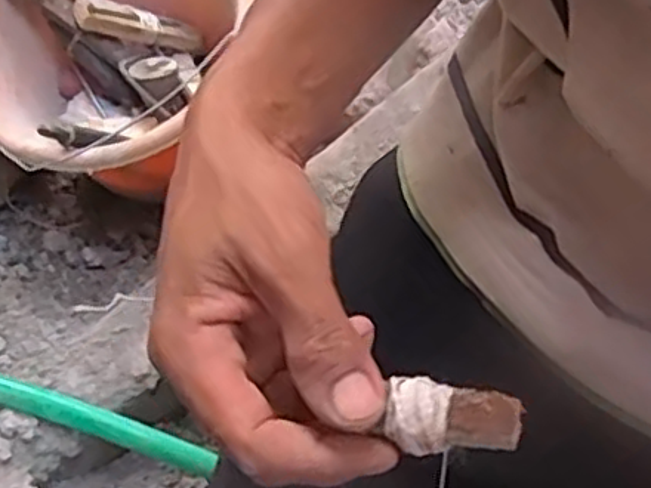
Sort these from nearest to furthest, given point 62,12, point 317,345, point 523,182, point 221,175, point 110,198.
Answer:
point 317,345, point 221,175, point 523,182, point 62,12, point 110,198

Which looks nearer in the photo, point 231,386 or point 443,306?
point 231,386

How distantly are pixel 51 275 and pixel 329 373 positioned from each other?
1.725 feet

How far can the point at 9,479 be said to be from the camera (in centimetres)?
59.9

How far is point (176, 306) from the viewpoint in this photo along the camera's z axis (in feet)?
0.948

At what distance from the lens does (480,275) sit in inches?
16.53

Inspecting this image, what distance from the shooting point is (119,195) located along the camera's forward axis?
2.675 ft

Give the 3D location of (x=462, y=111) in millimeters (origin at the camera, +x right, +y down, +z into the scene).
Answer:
(76, -74, 480)

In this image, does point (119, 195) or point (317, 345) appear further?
point (119, 195)

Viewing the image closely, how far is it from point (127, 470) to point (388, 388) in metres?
0.473

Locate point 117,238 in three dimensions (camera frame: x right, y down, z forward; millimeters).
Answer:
(-185, -5, 772)

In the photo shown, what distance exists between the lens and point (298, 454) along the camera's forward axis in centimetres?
27.8

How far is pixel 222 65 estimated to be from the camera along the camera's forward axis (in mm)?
331

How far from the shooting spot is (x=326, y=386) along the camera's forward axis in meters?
0.272

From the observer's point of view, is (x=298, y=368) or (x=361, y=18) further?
(x=361, y=18)

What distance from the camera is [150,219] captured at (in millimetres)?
795

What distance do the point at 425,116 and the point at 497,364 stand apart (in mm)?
154

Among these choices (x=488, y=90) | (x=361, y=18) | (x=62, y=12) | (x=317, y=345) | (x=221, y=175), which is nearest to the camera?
(x=317, y=345)

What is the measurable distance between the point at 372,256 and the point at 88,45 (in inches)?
14.63

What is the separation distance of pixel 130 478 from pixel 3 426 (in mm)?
122

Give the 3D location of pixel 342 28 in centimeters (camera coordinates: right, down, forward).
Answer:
(0.7, -9.2, 37.2)

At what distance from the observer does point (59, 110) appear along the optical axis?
0.790m

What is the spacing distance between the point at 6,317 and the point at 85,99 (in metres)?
0.210
